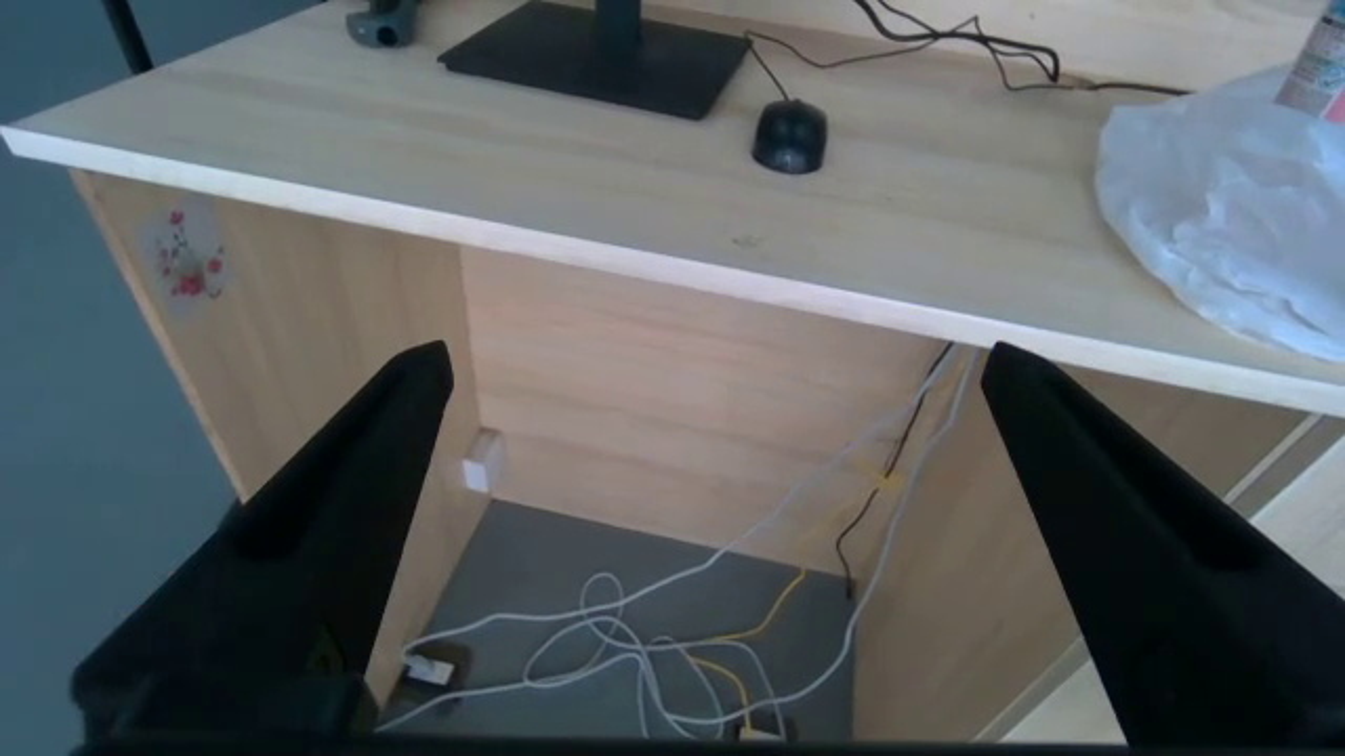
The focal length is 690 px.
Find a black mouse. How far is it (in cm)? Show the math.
Position in the image: (791, 127)
Edges: (757, 129), (825, 143)
Size in the image = √((825 − 757)² + (143 − 129)²) = 69 px
Real size ≈ 4.7 cm
Depth = focal length × real size ÷ size in the image = 690 × 4.7 ÷ 69 = 47.0 cm
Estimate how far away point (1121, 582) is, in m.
0.093
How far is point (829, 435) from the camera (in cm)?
103.1
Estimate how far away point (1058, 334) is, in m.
0.362
